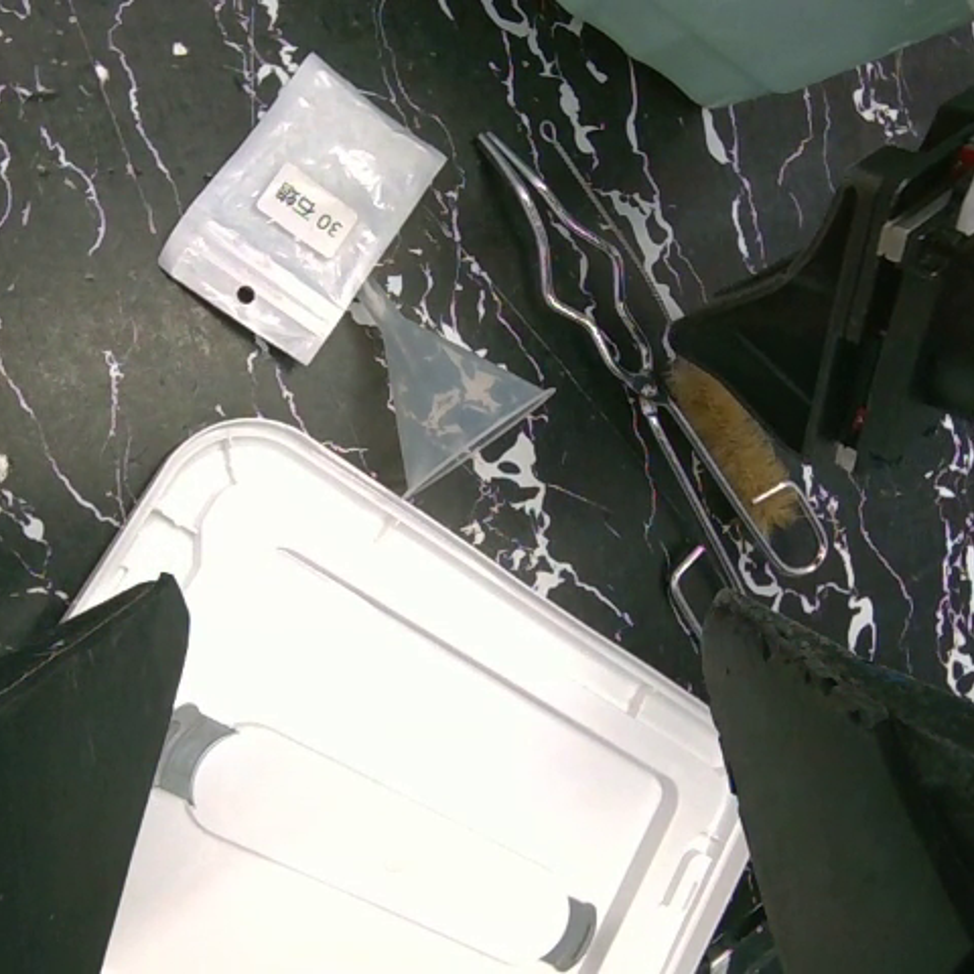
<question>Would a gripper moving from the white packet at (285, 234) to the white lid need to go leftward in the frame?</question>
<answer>no</answer>
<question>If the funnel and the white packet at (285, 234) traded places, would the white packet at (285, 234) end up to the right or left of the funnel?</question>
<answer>right</answer>
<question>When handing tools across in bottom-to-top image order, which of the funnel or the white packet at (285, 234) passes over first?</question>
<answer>the funnel</answer>
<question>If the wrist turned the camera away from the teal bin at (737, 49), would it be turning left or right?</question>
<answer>left</answer>
